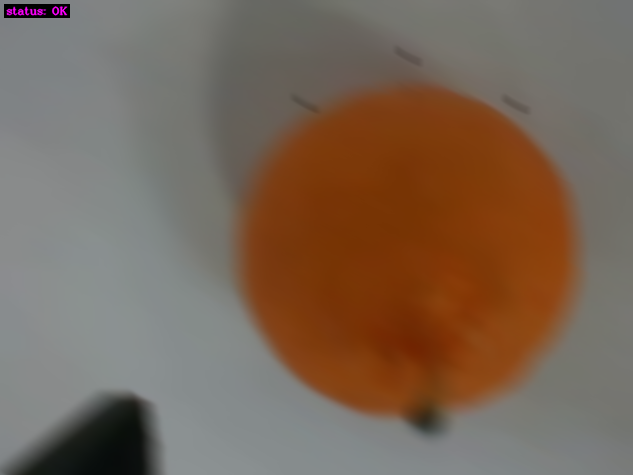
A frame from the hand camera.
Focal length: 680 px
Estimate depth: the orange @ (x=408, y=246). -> 6.4 inches
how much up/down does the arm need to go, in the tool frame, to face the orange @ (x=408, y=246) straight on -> 0.5 inches up
